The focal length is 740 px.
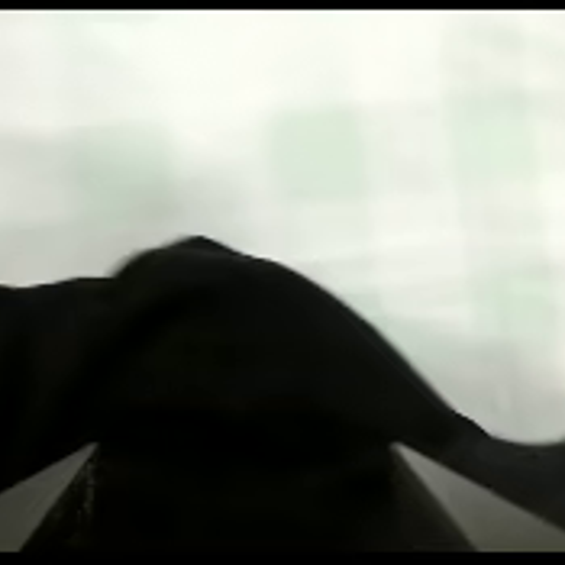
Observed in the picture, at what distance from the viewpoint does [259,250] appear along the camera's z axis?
0.301m

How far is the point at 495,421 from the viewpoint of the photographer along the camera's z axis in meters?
0.322

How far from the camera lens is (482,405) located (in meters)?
0.321

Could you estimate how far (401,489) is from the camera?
0.184m

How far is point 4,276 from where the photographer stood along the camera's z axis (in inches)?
10.73

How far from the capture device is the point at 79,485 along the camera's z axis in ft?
0.562

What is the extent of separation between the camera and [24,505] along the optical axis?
14.6 cm

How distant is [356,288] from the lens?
1.018ft

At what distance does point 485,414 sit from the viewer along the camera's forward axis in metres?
0.321
